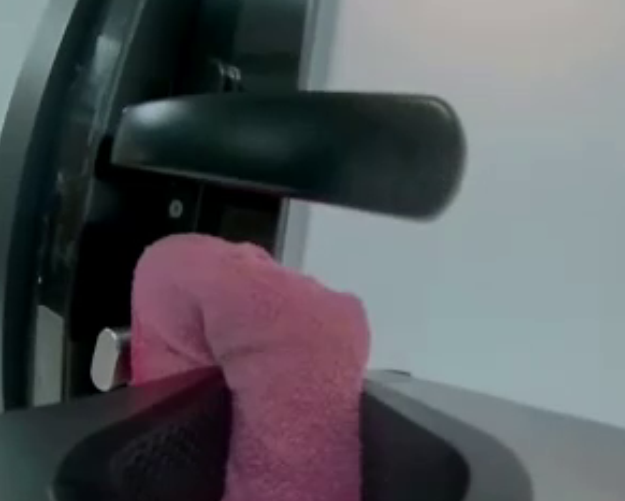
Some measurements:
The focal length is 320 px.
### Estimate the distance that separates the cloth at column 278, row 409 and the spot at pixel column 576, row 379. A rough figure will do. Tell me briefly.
They're about 12 cm apart.

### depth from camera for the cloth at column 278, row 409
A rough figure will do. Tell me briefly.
Looks like 10 cm.

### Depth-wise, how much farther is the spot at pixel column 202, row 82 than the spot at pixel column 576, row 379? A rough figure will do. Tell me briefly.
4 cm farther.

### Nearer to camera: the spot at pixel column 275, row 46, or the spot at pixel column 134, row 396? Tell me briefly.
The spot at pixel column 134, row 396 is closer.

